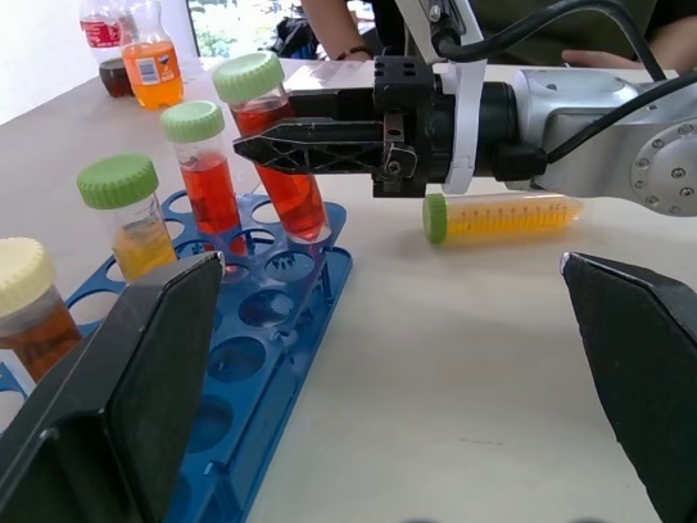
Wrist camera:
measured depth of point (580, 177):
25.0 cm
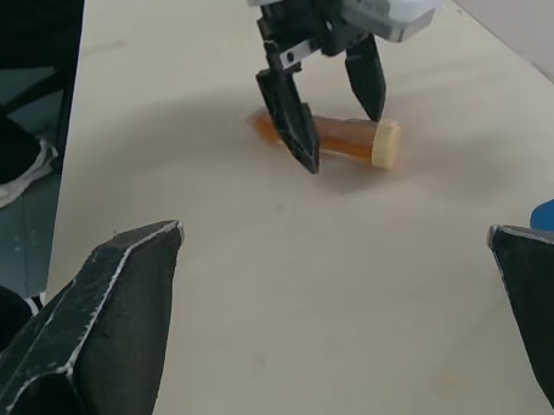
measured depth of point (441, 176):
32.8 cm
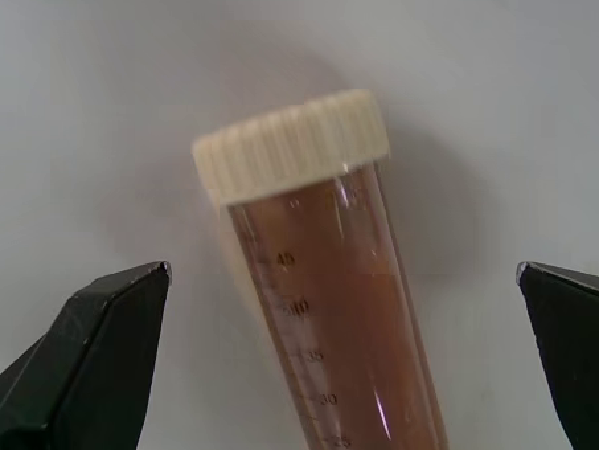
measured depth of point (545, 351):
9.2 cm
